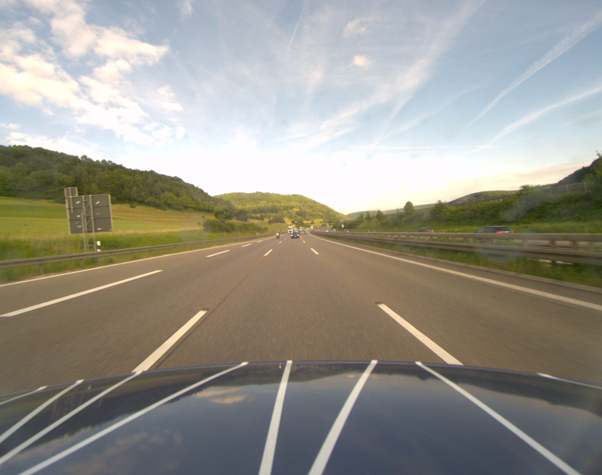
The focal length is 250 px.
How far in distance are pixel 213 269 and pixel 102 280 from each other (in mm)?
4149

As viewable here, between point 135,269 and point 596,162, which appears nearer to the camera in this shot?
point 135,269

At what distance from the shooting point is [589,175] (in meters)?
39.0

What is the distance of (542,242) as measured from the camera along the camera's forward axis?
7.52 metres

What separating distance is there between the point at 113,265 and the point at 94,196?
591cm

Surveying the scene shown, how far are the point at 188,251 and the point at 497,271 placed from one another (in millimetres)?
22883

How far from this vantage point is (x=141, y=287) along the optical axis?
7861 mm

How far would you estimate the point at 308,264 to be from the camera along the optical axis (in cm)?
1247

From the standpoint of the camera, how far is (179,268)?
12.0 meters

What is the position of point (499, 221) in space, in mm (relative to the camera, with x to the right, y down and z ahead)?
(40049, -3220, 52925)

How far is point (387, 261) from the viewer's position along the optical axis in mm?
13138

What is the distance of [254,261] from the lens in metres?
14.0

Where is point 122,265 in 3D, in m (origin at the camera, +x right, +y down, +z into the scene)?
(-10.19, 1.56, 13.78)

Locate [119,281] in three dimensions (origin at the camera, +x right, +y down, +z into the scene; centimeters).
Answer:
(-668, 161, 890)

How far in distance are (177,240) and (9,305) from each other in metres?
25.0

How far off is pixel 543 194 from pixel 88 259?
213 ft

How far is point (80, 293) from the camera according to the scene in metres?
7.08

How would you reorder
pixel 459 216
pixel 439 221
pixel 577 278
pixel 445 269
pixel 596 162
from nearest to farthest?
1. pixel 577 278
2. pixel 445 269
3. pixel 596 162
4. pixel 459 216
5. pixel 439 221

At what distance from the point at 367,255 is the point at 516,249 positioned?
26.4 ft

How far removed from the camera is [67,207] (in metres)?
16.1

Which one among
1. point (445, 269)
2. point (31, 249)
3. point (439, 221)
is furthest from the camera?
point (439, 221)

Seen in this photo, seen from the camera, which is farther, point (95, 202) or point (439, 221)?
point (439, 221)
